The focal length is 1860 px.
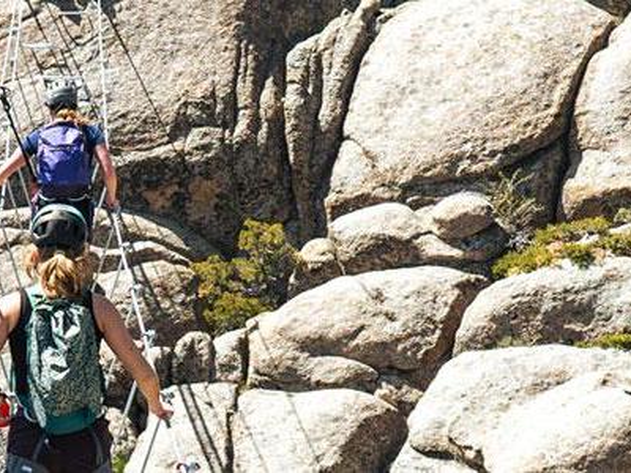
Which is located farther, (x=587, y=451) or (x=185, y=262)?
(x=185, y=262)

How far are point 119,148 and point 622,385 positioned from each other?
918 centimetres

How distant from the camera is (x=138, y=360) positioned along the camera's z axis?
1195cm

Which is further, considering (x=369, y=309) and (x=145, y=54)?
(x=145, y=54)

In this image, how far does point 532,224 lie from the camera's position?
2409cm

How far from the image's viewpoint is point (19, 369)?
38.7ft

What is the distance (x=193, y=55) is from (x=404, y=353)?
24.3 ft

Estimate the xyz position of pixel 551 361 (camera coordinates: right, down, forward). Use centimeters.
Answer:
(248, 134, 2043)

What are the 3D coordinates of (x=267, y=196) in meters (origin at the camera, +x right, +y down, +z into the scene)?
(-0.67, -0.56, 26.23)

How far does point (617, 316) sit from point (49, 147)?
6825mm

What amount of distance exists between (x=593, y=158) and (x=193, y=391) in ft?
20.8

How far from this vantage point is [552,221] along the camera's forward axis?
2447 cm

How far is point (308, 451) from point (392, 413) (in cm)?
121

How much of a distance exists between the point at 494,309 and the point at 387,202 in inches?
150

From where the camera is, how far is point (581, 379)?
2012cm

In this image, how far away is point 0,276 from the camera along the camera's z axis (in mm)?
24375

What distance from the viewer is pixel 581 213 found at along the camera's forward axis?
2415 centimetres

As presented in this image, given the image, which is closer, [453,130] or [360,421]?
[360,421]

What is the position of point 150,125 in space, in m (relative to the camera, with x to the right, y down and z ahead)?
(-2.33, -1.59, 26.49)

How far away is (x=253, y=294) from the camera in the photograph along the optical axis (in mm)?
23938

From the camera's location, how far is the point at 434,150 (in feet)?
82.3
